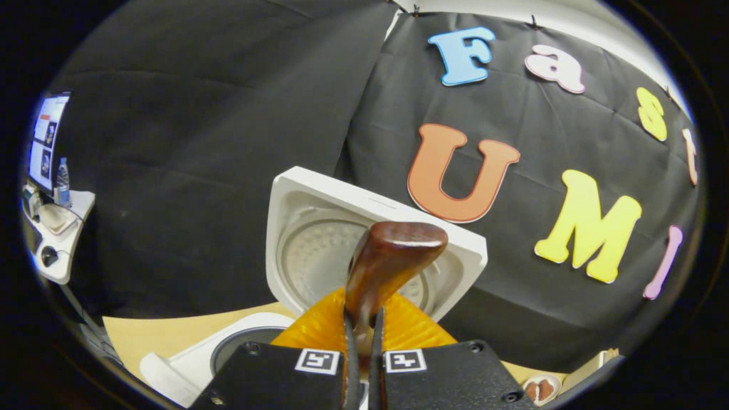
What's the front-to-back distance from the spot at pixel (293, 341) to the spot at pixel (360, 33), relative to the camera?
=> 62.1 centimeters.
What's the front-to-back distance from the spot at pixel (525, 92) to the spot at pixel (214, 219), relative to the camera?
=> 31.1 centimeters.
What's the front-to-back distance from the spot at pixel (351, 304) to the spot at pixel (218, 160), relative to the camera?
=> 68.6 centimeters.
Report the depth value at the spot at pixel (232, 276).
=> 94.7 centimeters.
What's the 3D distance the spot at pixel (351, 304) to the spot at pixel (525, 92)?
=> 86.6 centimeters.
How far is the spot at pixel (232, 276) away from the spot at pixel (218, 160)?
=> 63.1 centimeters.
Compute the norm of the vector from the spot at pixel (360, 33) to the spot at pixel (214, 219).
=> 110.8 centimeters.
